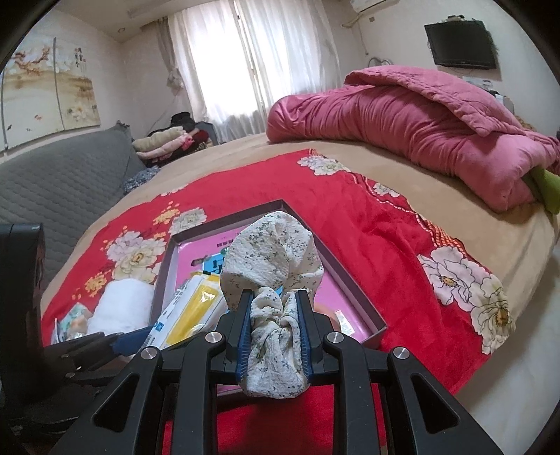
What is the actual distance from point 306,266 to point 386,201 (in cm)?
29.8

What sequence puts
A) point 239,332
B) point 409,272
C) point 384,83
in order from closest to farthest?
1. point 239,332
2. point 409,272
3. point 384,83

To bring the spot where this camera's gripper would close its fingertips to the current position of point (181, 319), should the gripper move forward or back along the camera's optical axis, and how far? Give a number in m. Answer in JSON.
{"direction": "forward", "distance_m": 0.019}

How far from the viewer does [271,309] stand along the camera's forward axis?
10.5cm

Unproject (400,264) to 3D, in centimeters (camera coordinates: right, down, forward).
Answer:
(15.1, 3.0, 23.2)

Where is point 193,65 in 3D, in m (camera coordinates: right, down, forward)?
(-1.039, -2.176, 1.900)

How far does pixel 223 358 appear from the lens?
0.235ft

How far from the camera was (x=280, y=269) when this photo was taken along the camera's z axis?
0.12 m

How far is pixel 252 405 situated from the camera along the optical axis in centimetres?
13.5

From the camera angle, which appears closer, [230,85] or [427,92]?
[427,92]

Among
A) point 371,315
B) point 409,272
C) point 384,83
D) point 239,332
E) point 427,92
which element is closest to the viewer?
point 239,332

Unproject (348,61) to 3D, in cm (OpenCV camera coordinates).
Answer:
(108.2, -266.6, 226.2)

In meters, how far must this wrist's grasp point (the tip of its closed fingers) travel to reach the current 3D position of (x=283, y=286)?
0.01

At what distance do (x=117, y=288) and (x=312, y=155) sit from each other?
26.59 inches

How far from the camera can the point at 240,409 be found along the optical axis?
0.13 m

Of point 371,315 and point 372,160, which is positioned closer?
point 371,315

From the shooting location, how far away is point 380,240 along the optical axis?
0.28 meters

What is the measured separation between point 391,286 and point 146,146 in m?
2.11

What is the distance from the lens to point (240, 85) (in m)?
2.22

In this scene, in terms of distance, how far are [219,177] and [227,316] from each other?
67.0 cm

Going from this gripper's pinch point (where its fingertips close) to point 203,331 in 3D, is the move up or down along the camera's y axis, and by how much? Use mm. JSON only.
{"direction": "down", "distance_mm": 30}

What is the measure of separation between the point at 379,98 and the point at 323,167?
1.116 feet

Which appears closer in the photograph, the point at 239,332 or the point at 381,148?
the point at 239,332

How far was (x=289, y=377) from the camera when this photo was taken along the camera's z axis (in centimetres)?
7.9

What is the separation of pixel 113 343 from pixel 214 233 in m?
0.28

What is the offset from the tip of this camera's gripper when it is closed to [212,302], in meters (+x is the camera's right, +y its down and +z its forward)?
(-0.049, 0.012, 0.026)

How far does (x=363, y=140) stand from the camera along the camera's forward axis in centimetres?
77.4
